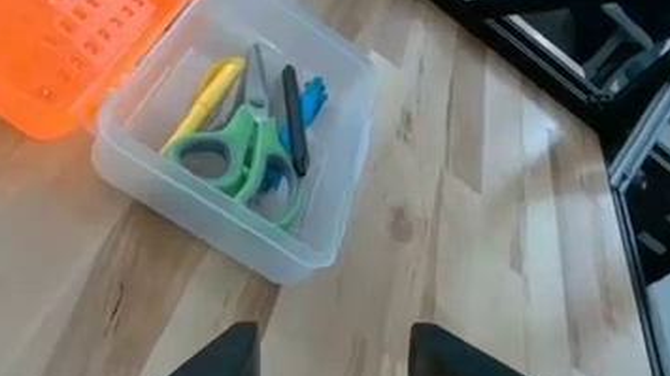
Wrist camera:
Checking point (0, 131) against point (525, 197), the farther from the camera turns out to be point (525, 197).
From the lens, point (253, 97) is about 0.387 meters away.
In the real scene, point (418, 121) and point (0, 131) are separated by 0.338 meters, point to point.
